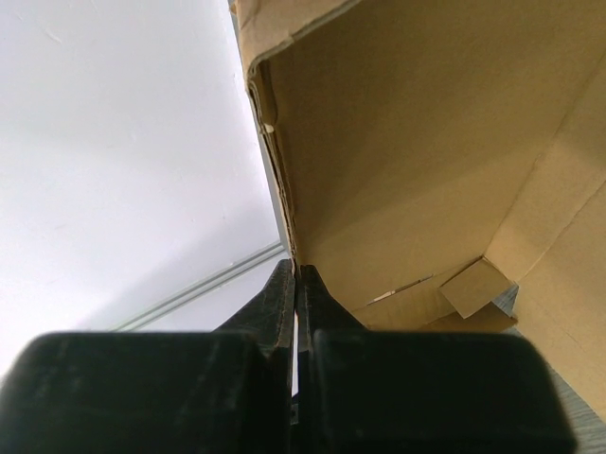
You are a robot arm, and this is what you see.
Say the depth of the spot at <52, 302>.
Approximately 29.3 inches.
Which has more distance from the camera: the spot at <413, 322> or the spot at <100, 93>?
Probably the spot at <100, 93>.
Which lies at the greater depth: the spot at <216, 82> or the spot at <400, 198>?
I think the spot at <216, 82>.
